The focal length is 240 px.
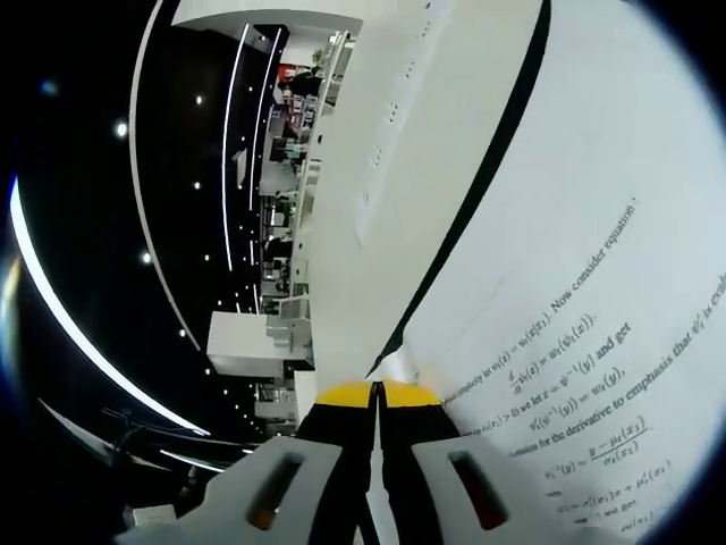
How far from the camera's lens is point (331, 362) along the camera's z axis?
35.3cm

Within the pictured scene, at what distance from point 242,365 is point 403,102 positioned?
477.4cm

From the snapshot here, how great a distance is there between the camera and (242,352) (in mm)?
3695

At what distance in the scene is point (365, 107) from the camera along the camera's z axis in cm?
25.1

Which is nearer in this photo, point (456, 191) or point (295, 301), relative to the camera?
point (456, 191)

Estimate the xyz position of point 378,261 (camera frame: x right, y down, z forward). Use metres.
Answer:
(0.004, -0.012, 0.185)

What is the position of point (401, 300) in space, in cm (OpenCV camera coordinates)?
(1.7, 1.4, 14.5)

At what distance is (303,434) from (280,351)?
4.322 meters

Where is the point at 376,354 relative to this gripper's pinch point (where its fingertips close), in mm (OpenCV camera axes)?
(-2, -2, 53)

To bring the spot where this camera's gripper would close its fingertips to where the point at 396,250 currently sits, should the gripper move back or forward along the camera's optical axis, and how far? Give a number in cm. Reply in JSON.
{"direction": "forward", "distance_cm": 2.9}

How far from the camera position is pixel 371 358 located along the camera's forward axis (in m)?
0.188

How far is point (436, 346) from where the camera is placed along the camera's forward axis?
0.091 m

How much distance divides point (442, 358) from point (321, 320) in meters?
0.403

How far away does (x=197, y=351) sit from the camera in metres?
3.360

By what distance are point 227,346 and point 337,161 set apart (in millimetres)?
4444

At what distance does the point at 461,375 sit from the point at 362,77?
1.366ft

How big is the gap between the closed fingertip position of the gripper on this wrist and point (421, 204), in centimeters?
10.4

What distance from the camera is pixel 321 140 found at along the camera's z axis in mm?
1794

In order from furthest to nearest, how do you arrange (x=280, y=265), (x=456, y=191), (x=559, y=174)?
(x=280, y=265)
(x=456, y=191)
(x=559, y=174)

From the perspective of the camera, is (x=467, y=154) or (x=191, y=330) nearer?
(x=467, y=154)

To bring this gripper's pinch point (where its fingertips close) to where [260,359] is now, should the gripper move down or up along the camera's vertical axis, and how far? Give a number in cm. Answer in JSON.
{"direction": "down", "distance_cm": 139.7}

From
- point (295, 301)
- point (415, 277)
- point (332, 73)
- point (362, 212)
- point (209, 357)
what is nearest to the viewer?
point (415, 277)

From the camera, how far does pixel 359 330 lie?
22.3 centimetres

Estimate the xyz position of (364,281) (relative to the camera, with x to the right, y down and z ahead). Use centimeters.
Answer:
(-0.7, 0.3, 21.6)

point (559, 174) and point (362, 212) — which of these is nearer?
point (559, 174)

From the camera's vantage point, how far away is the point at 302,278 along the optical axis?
2766mm

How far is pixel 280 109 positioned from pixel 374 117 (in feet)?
16.281
